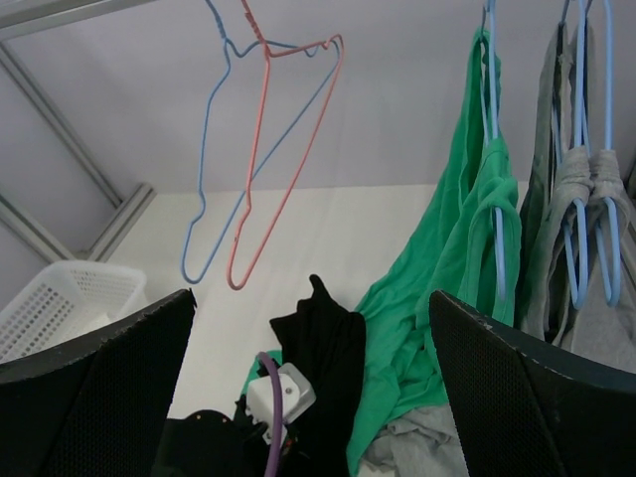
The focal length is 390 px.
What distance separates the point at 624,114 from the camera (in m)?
0.625

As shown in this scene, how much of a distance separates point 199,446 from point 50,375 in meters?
0.259

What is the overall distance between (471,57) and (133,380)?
47.0 cm

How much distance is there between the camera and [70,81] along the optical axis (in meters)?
0.837

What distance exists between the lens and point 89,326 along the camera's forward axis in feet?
2.469

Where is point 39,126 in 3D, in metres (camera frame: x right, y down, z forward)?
(-0.642, -0.266, 0.887)

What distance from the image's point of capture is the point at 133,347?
0.100m

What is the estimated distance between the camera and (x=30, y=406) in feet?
0.210

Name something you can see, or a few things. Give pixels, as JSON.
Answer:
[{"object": "blue wire hanger", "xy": [500, 262]}]

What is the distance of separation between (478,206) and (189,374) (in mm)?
536

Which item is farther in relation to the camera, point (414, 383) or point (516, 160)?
point (516, 160)

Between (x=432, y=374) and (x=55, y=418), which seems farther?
(x=432, y=374)

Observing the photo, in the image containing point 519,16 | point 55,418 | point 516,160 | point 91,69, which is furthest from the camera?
point 91,69

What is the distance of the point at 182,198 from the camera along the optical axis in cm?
100.8

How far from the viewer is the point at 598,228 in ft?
0.844

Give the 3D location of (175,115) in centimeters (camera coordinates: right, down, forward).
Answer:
(-30.8, -27.3, 83.7)

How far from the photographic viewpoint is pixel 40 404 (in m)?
0.066

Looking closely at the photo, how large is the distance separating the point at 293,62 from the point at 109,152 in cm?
56.6
